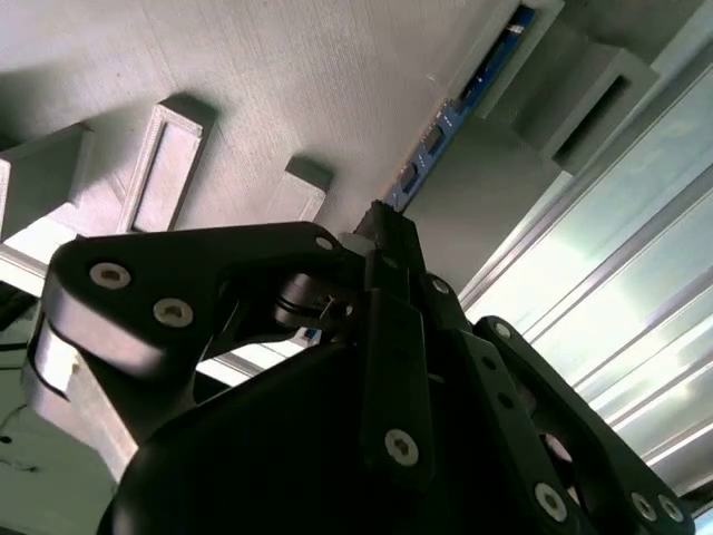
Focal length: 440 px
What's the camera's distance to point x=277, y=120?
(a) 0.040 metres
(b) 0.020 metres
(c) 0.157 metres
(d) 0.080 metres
c
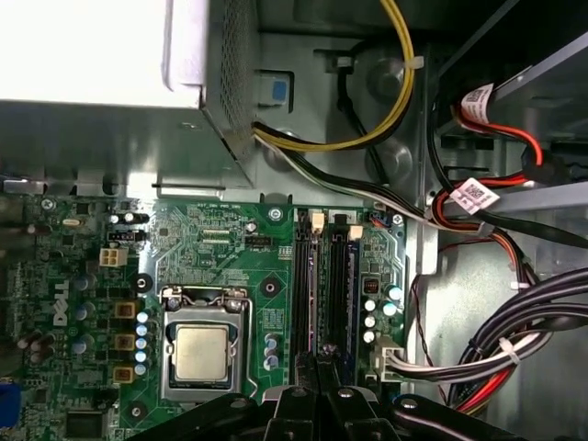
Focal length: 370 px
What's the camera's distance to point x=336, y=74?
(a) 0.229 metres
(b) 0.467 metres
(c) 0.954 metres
a
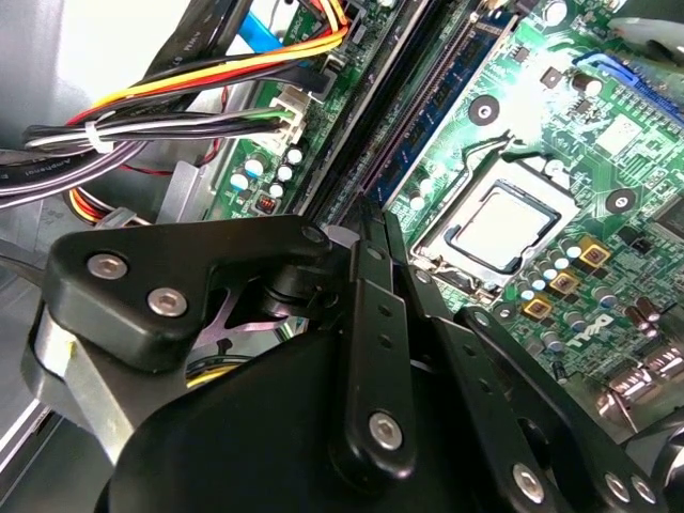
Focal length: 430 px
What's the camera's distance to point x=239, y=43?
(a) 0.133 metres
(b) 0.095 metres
a
